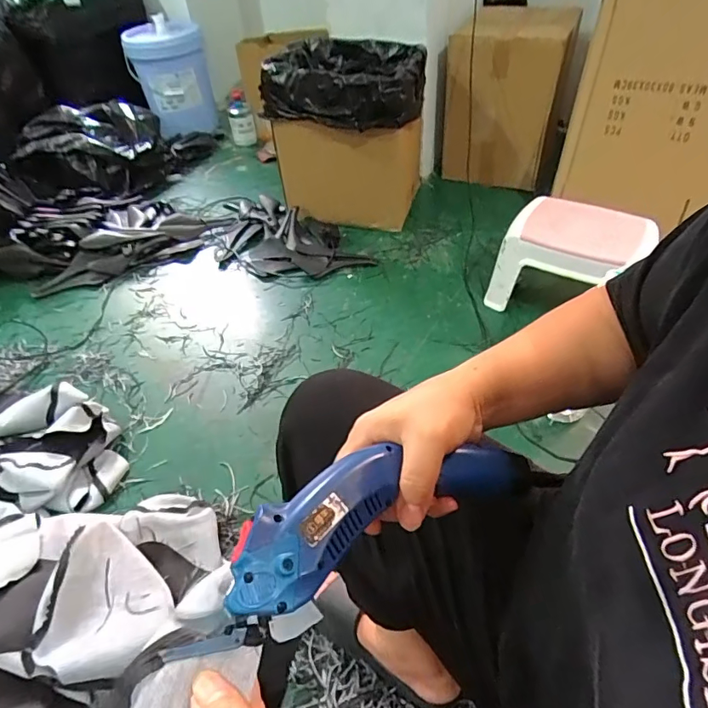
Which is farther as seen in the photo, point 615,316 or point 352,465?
point 615,316

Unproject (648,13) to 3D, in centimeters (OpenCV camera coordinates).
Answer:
(69.2, -80.0, 111.7)

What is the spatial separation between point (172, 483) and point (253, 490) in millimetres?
152

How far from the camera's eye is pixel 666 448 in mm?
229

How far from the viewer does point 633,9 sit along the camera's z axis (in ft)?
3.653

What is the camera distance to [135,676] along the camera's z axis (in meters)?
0.210

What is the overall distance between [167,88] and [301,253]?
3.295ft

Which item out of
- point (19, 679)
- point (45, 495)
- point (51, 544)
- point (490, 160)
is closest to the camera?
point (19, 679)

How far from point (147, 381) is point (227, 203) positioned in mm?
775

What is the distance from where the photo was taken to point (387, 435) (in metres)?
0.314

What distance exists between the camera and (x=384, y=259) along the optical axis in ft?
4.366

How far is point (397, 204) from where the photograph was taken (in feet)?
4.716

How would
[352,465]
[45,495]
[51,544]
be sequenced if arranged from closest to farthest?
[352,465], [51,544], [45,495]

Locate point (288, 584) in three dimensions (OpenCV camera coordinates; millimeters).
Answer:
(-33, 116, 240)

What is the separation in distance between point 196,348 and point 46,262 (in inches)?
21.94

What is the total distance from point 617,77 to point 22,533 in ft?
5.129

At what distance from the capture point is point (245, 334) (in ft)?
3.776

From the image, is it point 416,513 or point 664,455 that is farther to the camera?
point 416,513

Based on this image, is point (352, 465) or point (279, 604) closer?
point (279, 604)

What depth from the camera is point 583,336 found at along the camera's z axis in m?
0.360

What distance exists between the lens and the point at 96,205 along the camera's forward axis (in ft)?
4.789

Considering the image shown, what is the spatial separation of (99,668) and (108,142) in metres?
1.582

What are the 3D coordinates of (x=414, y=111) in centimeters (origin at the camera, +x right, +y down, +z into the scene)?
(15.6, -62.2, 122.2)
